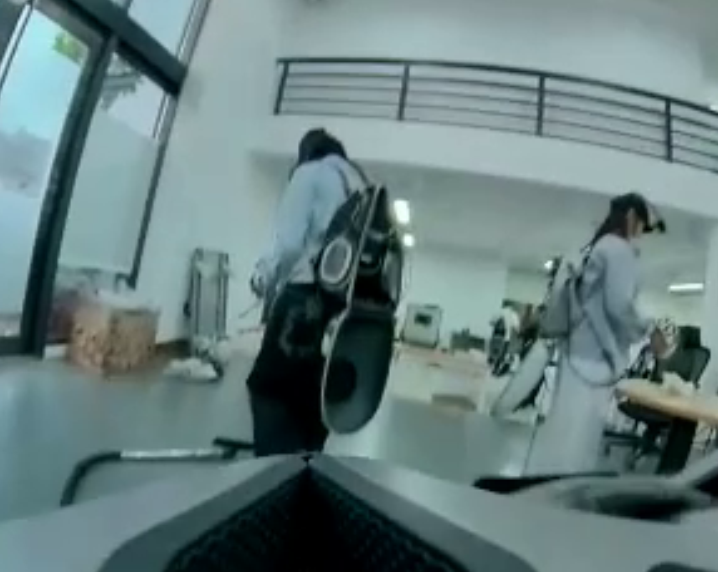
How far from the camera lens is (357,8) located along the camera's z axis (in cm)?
461.0

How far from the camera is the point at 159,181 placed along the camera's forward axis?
3349 mm

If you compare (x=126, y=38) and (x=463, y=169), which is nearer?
(x=126, y=38)

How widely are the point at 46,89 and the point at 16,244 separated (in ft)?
3.777

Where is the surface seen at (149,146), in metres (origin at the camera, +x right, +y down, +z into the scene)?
(-1.979, -1.343, 3.157)

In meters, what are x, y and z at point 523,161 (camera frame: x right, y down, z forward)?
(1.844, -1.360, 4.007)

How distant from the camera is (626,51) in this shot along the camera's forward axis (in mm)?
3859

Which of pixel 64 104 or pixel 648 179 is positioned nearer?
pixel 64 104

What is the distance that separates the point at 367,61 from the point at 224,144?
2.145 metres

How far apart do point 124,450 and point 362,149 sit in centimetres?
392.2

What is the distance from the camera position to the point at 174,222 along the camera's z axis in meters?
3.412

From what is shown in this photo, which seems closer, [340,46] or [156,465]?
[156,465]

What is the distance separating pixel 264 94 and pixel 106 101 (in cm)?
235.8

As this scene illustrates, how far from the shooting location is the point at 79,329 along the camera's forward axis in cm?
254.0

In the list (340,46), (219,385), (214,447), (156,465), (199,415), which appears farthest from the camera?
(340,46)

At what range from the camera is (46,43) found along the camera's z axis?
183.3cm

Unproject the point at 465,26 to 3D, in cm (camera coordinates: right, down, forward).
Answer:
(144.5, -330.4, 428.0)

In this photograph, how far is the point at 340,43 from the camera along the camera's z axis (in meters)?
4.584

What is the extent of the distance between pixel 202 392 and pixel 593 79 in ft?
17.476

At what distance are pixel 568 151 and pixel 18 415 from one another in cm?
522.8

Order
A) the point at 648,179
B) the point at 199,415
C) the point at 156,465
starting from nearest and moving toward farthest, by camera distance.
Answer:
the point at 156,465, the point at 199,415, the point at 648,179

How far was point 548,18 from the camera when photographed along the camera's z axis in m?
4.067

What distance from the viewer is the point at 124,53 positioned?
2.549 metres
